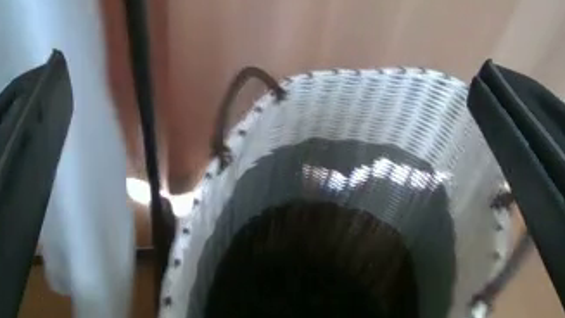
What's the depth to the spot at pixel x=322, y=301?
Approximately 91.5 cm
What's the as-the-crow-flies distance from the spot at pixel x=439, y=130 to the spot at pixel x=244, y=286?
Approximately 37.7 cm
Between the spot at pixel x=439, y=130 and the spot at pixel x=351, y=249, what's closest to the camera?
The spot at pixel x=439, y=130
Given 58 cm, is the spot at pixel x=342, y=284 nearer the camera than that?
No
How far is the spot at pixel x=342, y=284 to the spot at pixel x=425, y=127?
Approximately 29.3 cm
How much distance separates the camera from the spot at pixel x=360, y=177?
Approximately 89.2 cm
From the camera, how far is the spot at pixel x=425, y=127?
Approximately 80.1 cm
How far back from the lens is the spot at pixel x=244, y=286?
Approximately 89.2 cm
